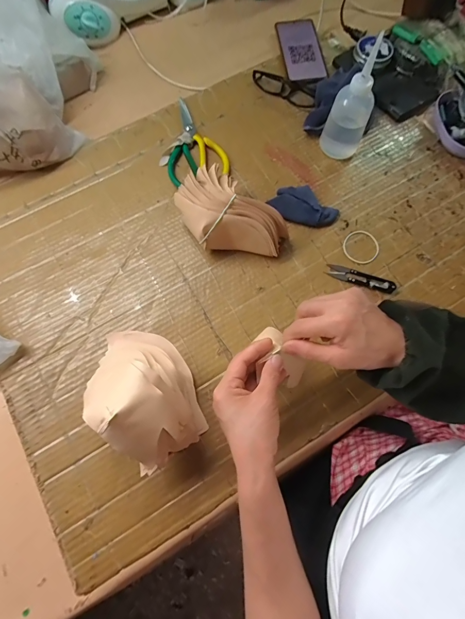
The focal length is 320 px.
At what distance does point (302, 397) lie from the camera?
0.428 meters

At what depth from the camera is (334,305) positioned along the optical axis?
32.5cm

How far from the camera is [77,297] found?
0.470 metres

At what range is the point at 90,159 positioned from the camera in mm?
550

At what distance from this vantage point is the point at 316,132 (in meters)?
0.562

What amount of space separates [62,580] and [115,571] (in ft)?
0.205

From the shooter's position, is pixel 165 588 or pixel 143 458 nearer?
pixel 143 458

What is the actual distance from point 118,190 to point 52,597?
1.818 feet

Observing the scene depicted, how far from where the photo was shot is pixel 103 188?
532mm

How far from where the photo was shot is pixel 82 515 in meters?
0.385

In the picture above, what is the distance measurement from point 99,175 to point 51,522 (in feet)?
1.680

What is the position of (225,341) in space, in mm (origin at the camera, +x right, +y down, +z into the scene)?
(-10, 45, 454)

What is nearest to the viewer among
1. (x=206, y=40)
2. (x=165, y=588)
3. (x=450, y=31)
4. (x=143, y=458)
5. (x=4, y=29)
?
(x=143, y=458)

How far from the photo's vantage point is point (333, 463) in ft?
1.333

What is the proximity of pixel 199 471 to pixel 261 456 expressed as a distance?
0.146 meters

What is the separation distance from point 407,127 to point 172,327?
543 mm

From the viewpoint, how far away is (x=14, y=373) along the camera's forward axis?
441mm

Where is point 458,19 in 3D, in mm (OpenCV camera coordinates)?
(392, -504, 549)

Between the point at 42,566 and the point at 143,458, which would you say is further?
the point at 42,566

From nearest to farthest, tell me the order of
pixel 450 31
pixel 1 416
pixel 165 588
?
pixel 1 416, pixel 450 31, pixel 165 588

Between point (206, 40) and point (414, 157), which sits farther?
point (206, 40)

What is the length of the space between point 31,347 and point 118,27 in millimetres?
666

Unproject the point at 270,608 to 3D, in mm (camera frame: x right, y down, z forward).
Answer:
(34, 265, 280)
